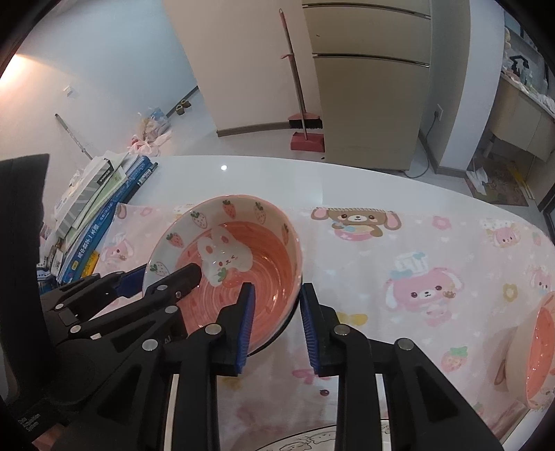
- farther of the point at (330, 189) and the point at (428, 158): point at (428, 158)
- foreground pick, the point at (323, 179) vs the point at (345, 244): point at (345, 244)
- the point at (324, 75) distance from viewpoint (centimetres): 70.4
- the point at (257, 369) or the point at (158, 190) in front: point at (257, 369)
